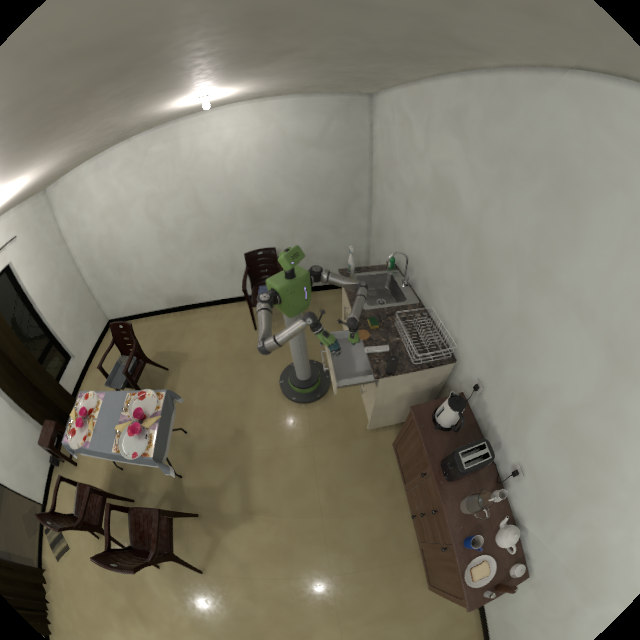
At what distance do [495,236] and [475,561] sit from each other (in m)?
1.722

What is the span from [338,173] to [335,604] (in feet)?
13.679

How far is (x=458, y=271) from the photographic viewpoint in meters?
1.448

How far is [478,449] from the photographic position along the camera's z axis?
1.103m

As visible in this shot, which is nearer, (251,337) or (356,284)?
(356,284)

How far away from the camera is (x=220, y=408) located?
7.893 ft

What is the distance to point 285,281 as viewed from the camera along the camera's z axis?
164.6 centimetres

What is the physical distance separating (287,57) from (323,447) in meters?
2.800

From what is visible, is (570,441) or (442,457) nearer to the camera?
(570,441)

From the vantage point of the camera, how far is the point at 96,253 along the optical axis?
2.667 metres

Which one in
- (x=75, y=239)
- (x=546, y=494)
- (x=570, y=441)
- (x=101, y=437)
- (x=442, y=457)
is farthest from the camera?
(x=75, y=239)

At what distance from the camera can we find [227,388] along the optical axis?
259.0 cm

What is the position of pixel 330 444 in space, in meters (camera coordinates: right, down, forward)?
(0.095, 1.122, 2.099)

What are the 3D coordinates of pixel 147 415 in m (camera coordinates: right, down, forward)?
(-1.326, 0.734, 1.541)

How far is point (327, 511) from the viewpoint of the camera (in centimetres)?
164.6

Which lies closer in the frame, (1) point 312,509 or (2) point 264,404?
(1) point 312,509

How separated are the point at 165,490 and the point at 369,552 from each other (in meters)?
1.889

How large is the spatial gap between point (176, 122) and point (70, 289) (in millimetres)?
2909

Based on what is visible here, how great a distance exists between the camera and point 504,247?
3.240ft

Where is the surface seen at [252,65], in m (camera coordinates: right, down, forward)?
(-0.360, -1.356, 0.827)

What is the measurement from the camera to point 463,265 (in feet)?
4.530

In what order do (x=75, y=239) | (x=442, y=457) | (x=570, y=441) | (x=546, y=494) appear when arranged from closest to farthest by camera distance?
(x=570, y=441), (x=546, y=494), (x=442, y=457), (x=75, y=239)

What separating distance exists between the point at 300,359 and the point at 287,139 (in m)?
2.344
